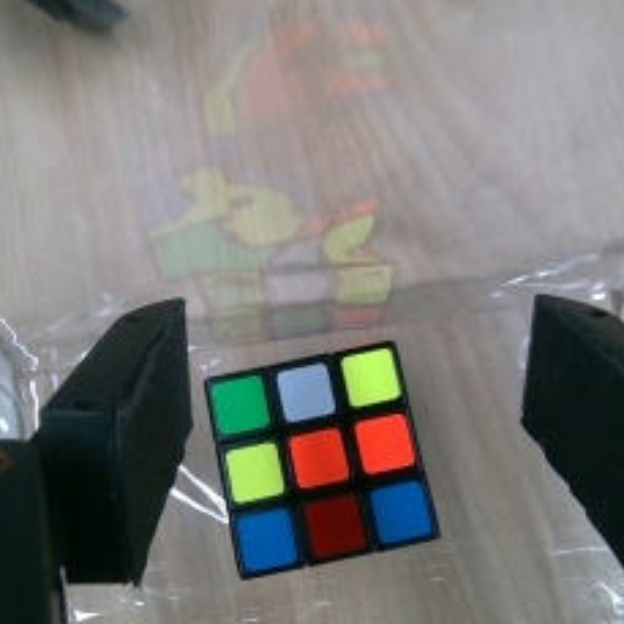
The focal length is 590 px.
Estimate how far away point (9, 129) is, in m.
0.238
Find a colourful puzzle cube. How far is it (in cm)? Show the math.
Location: (312, 426)
Edges: (299, 359), (340, 557)
Size in pixels = sqrt((340 - 299)^2 + (557 - 359)^2) = 202 px
True size ≈ 5.4 cm
Distance from the camera = focal length * true size / size in pixels = 590 * 5.4 / 202 = 15.8 cm
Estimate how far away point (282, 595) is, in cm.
21.0
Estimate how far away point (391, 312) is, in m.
0.224
